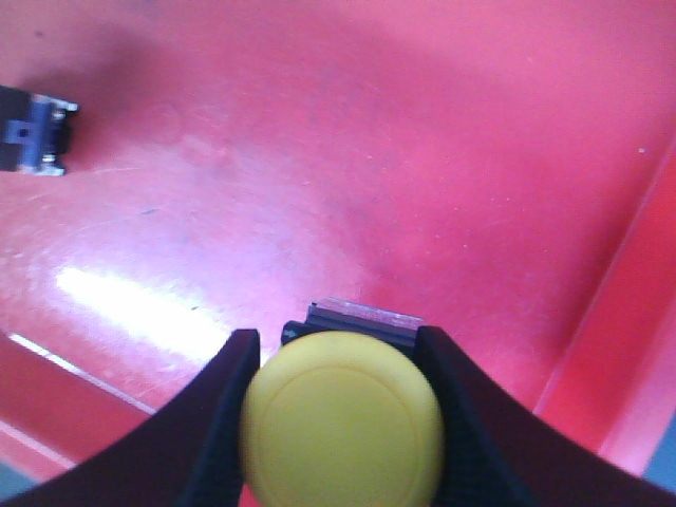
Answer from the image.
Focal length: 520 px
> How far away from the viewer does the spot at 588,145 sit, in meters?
0.191 m
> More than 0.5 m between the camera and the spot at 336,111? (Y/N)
N
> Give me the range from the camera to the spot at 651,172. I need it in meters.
0.187 m
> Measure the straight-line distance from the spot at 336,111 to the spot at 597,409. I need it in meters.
0.140 m
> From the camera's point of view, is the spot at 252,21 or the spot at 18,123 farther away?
the spot at 252,21
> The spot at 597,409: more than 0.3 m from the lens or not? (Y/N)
N
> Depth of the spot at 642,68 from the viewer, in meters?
0.184 m
